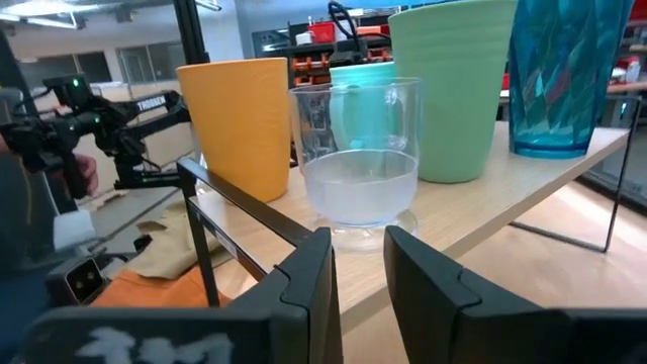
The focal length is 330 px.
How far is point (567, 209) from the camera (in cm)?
46.3
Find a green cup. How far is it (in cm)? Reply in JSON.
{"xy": [450, 35], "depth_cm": 20.8}
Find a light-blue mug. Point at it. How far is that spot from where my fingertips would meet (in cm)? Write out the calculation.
Where the fingertips would meet: pixel (356, 239), depth: about 10.9 cm
Light-blue mug: pixel (362, 120), depth: about 16.9 cm
Ahead = object depth - fingertip depth = 16.9 - 10.9 = 6.0 cm
Right of the fingertips: about 0.9 cm
Down from the fingertips: about -5.1 cm
Total distance = sqrt(ahead^2 + right^2 + down^2) = sqrt(6.0^2 + 0.9^2 + (-5.1)^2) = 7.9 cm
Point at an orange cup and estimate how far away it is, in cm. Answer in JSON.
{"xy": [235, 91], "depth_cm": 21.2}
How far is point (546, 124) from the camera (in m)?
0.293
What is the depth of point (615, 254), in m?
0.364
